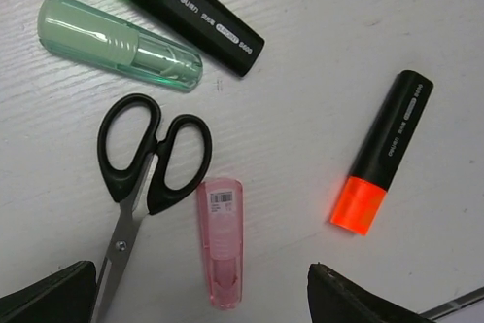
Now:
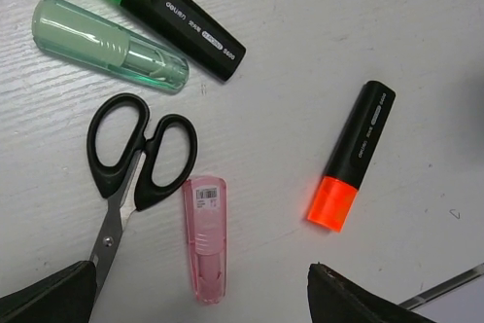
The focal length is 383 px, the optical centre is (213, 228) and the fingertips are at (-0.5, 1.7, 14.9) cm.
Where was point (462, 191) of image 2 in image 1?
out of view
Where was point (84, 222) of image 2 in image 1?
[97, 226]
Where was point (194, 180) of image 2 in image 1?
[209, 183]
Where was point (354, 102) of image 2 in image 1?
[385, 94]
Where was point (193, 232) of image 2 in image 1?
[208, 236]
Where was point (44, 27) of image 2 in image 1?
[50, 28]
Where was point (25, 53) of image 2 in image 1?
[33, 54]
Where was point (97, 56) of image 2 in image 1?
[105, 56]
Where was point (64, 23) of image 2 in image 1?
[71, 22]
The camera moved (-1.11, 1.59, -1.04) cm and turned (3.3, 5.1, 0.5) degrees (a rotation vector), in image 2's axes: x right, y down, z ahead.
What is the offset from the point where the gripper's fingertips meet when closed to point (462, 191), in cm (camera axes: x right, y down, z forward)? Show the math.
Same point in image 1: out of view, so can't triangulate
Depth ~ 30.8 cm
Right of the camera ~ 20.3 cm
Down from the camera ~ -3.0 cm
From the fingertips = (right, down, depth) - fingertips = (20.3, -3.0, 30.8) - (-0.5, 1.7, 14.9) = (20.8, -4.7, 15.9) cm
If I closed now, would that point be between the fingertips? no
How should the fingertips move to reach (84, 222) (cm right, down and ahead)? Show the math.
Same point in image 1: (97, 226)
Lens distortion: small
Corrected for the turn = (97, 226) rotated by (-3.3, -5.1, -0.5) degrees = (59, 250)
Parallax in y = 250 - 222 = 28 px
Pixels from centre = 250 - 228 = 22 px
Depth = (focal length * move down - pixels from centre * move ahead) / parallax = (383 * 1.59 - 22 * (-1.04)) / 28 = (608.97 - (-22.88)) / 28 = 631.85 / 28 = 22.6 cm
Right of the camera = (x - centre x) * depth / focal length = (84 - 213) * 22.6 / 383 = -7.6 cm
Down from the camera = (y - centre y) * depth / focal length = (222 - 228) * 22.6 / 383 = -0.4 cm
From the fingertips = (right, down, depth) - fingertips = (-7.6, -0.4, 22.6) - (-0.5, 1.7, 14.9) = (-7.1, -2.1, 7.7) cm
If I closed now, would that point be between the fingertips? no
